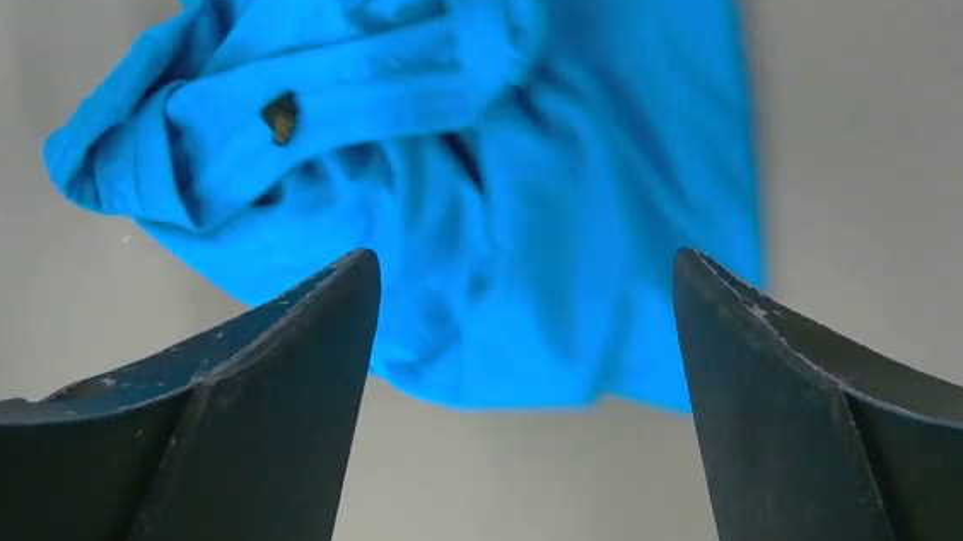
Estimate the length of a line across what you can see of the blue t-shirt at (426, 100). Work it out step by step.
True size ≈ 25.6 cm
Edges: (90, 96), (754, 105)
Size in pixels = √((754 − 90)² + (105 − 96)²) = 664 px
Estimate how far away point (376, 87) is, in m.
0.23
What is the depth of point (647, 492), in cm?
25.6
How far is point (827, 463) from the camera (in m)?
0.07
